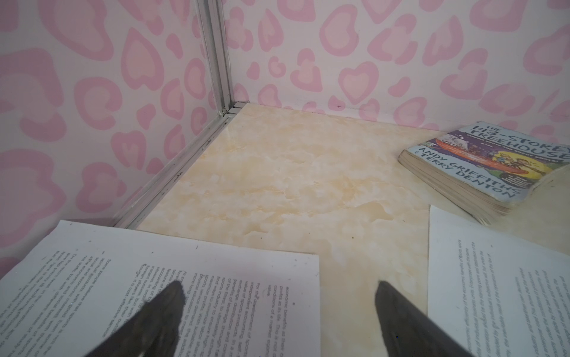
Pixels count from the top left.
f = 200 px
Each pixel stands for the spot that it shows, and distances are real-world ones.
**How far would I have to move to get from pixel (44,170) to pixel (63,148) in a straight line? Round it.**
1 inch

**What distance is there between pixel (268,299) and pixel (164,134)? Round it.**
12 inches

**Which object has the greater depth, pixel (164,134) or pixel (44,170)?**
pixel (164,134)

**Could you estimate how far pixel (144,288) is from the camera? Round it.**
7 inches

**What's the 3D distance pixel (144,288) to pixel (230,313)? Round it.**
3 inches

**depth of pixel (268,299)
Round it.**
7 inches

**Which is farther out, pixel (63,148) or pixel (93,210)?**
pixel (93,210)

**Say the depth of pixel (230,313). Round it.**
7 inches

